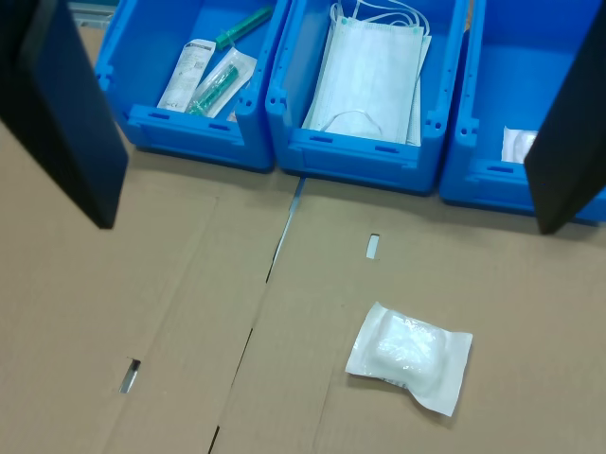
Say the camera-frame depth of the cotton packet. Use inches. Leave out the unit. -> 17.0
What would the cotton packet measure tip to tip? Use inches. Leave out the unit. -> 3.4
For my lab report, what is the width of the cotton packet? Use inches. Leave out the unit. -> 2.0
